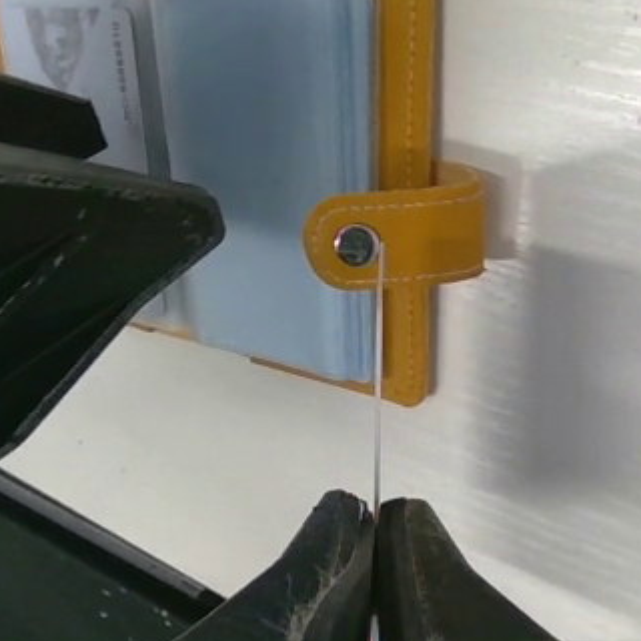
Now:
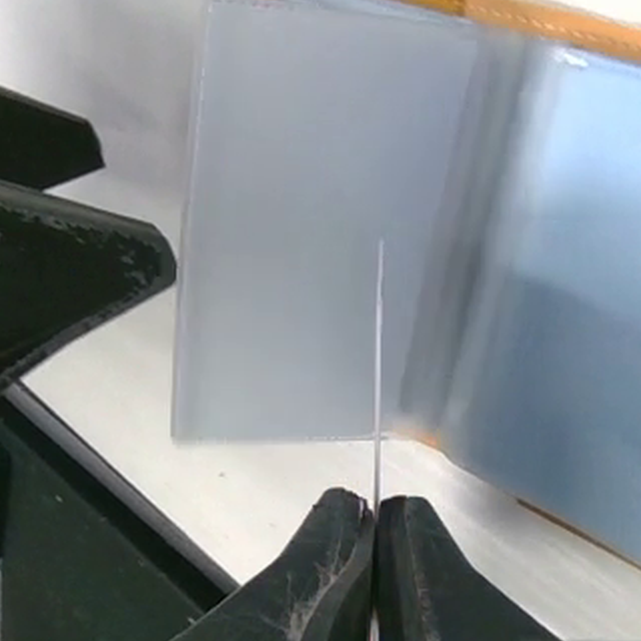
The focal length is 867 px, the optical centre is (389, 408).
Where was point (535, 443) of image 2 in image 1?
[237, 308]
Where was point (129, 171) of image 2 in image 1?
out of view
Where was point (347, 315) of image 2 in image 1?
hidden
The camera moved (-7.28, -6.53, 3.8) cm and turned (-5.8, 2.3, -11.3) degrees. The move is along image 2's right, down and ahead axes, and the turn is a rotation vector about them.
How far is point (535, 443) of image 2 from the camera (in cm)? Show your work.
Match in image 1: (237, 308)
Lens distortion: small
Corrected for the turn = (237, 308) rotated by (5.8, -2.3, 11.3) degrees = (230, 185)
Shift in x = 230 - 535 = -305 px
Pixels from centre = 230 - 389 = -159 px
Depth = (focal length * move right - pixels from centre * move ahead) / shift = (867 * (-7.28) - (-159) * 3.8) / (-305) = (-6311.76 - (-604.2)) / (-305) = -5707.56 / (-305) = 18.7 cm
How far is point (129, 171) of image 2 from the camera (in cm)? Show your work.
Match in image 1: out of view, so can't triangulate
Depth ≈ 25.4 cm
